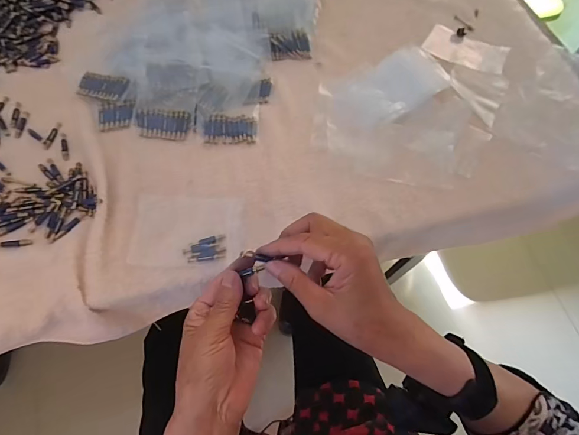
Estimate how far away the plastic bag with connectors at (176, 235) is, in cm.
38.8
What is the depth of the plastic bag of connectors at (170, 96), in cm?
46.3
